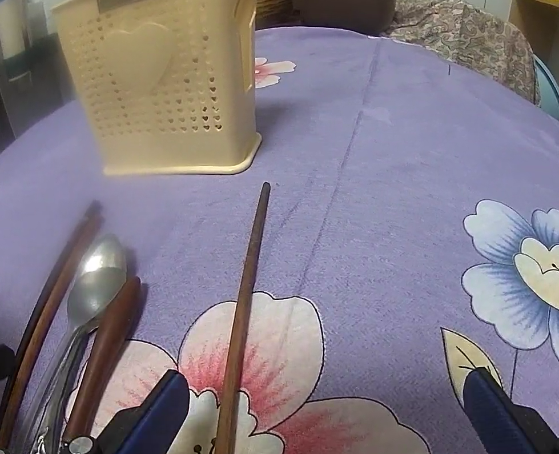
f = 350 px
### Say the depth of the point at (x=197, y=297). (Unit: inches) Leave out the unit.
6.9

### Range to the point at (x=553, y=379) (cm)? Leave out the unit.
11.8

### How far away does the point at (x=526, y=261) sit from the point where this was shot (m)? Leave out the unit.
0.173

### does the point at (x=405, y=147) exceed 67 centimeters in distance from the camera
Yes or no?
no

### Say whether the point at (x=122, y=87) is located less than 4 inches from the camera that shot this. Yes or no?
no

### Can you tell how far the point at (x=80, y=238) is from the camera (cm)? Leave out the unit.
21.5

